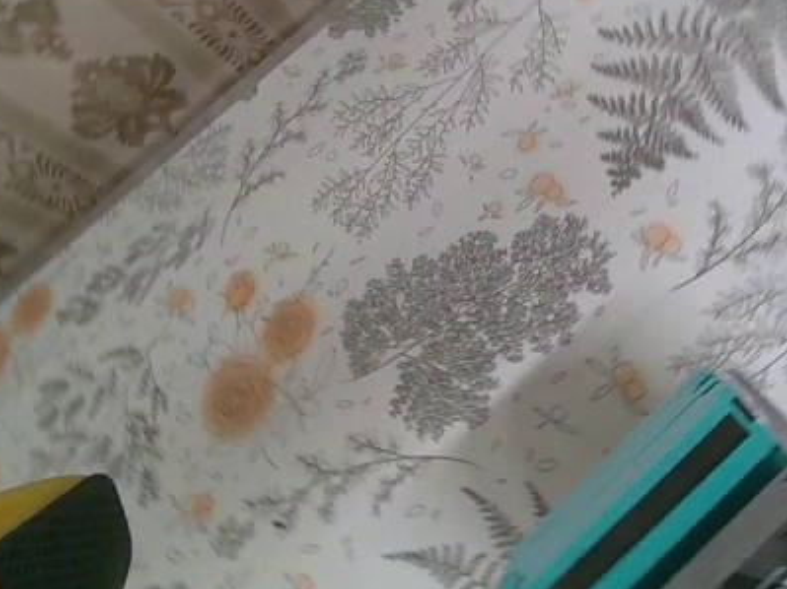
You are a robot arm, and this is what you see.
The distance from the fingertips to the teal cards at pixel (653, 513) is 15.8 cm.
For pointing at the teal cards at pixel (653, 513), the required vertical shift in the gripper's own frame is down.
